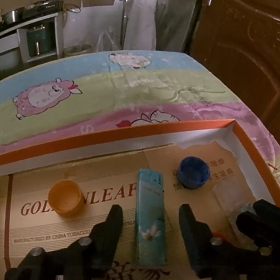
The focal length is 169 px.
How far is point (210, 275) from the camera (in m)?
0.061
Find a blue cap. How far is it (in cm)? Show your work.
Position in the image: (193, 172)
Edges: (180, 161), (203, 184)
Size in the image = √((203 - 180)² + (184 - 161)²) = 33 px
Real size ≈ 3.0 cm
Depth = focal length × real size / size in the image = 169 × 3.0 / 33 = 15.4 cm
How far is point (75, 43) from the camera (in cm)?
127.0
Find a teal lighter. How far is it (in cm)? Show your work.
Position in the image: (151, 220)
Edges: (135, 217), (164, 217)
Size in the image = 164 - 135 = 29 px
Real size ≈ 2.2 cm
Depth = focal length × real size / size in the image = 169 × 2.2 / 29 = 12.8 cm
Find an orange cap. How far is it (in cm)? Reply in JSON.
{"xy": [66, 197], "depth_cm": 12.4}
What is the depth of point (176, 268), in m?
0.112
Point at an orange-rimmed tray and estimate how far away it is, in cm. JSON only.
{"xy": [104, 137], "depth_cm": 14.5}
